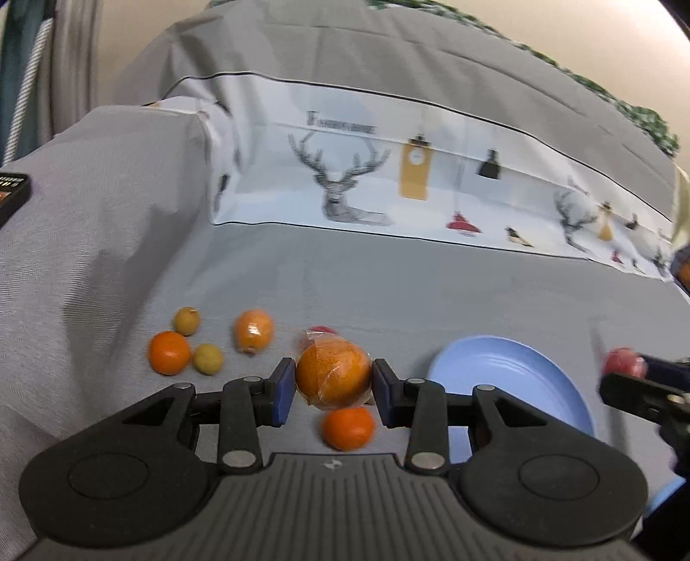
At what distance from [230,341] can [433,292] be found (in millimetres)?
270

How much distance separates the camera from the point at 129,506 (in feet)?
0.129

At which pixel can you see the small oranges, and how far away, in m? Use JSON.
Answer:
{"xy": [168, 352], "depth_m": 0.242}

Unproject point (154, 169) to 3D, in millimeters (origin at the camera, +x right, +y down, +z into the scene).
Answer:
(-171, -112, 251)

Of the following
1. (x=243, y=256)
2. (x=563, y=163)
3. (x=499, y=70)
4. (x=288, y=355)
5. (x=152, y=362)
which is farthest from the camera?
(x=563, y=163)

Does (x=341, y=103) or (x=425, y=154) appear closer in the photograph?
(x=341, y=103)

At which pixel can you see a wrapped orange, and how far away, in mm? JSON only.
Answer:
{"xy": [333, 378], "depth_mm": 143}

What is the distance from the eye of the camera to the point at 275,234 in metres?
0.467

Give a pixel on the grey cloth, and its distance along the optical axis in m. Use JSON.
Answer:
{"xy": [453, 297], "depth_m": 0.422}

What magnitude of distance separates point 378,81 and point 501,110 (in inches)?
10.83

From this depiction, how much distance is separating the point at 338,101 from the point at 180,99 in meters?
0.290

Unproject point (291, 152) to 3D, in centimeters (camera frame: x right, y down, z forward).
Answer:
(-8.1, -24.5, 54.0)

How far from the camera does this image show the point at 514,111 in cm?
54.7

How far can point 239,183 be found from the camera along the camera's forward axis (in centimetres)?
53.9

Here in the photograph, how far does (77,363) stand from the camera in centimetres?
14.0

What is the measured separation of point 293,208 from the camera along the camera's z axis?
1.779 ft

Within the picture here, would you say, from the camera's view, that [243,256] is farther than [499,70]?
No

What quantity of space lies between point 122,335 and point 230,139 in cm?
40.4

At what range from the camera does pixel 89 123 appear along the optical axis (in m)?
0.270

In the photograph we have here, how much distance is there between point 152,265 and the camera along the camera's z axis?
26.4 centimetres
